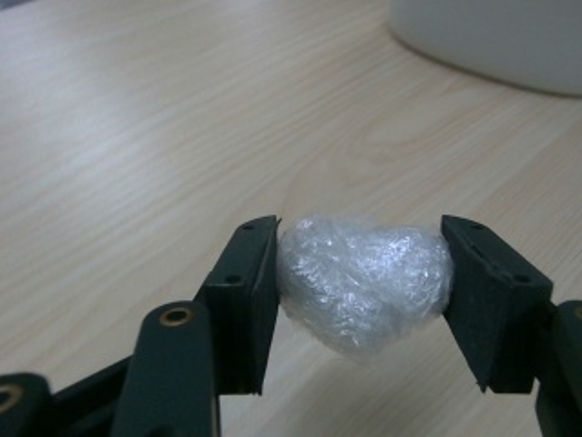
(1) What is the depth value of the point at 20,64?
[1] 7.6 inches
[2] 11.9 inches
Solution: [2] 11.9 inches
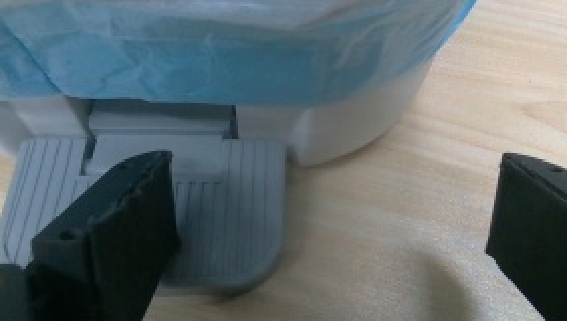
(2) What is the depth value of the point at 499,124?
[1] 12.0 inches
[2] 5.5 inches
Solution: [2] 5.5 inches
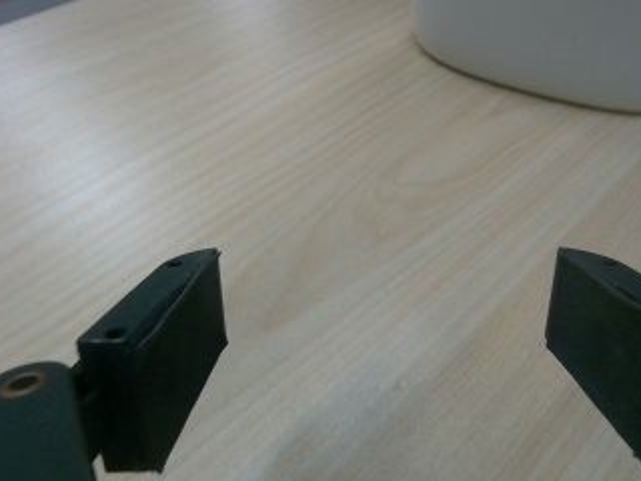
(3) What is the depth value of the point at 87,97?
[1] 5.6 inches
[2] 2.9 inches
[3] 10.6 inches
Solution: [3] 10.6 inches
